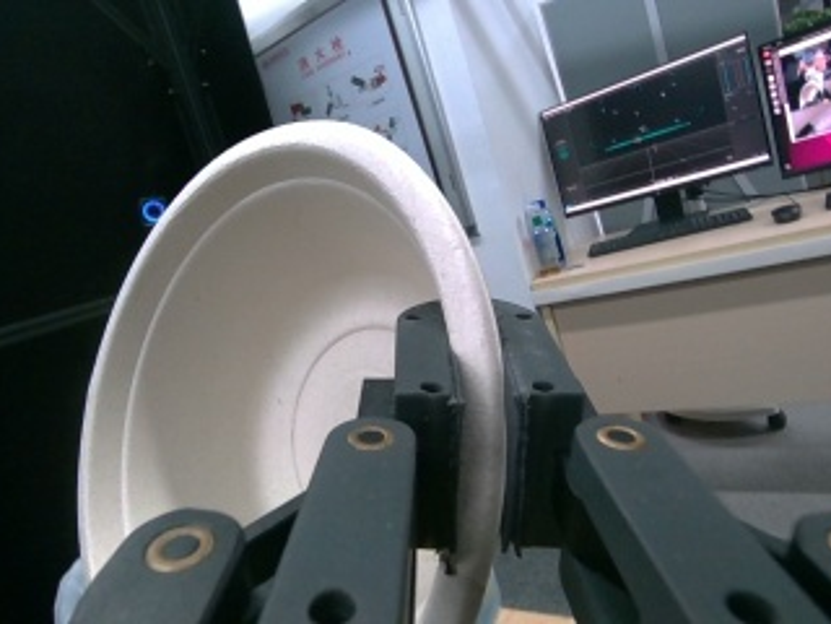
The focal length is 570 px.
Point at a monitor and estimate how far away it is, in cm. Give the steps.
Pixel: (663, 131)
Opposite edges: (637, 77), (682, 193)
Size in pixels = sqrt((682 - 637)^2 + (193 - 77)^2) = 124 px
Actual size: about 36.3 cm
Distance = focal length * actual size / size in pixels = 570 * 36.3 / 124 = 166.9 cm
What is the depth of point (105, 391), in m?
0.196
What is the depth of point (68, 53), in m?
1.418
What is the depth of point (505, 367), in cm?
8.9
